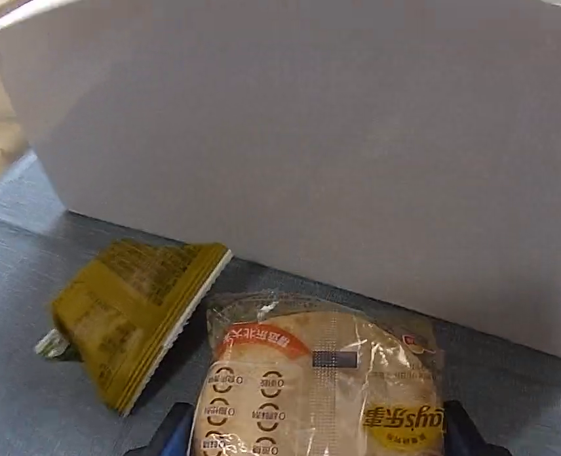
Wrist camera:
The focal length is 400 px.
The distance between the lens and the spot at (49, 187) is 24.6 cm.
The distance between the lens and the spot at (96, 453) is 11.9 cm.
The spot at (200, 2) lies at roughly 9.6 cm from the camera.
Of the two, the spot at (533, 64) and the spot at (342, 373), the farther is the spot at (342, 373).
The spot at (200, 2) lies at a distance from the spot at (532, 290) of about 13.2 cm.
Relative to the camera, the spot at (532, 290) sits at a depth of 11.2 cm.
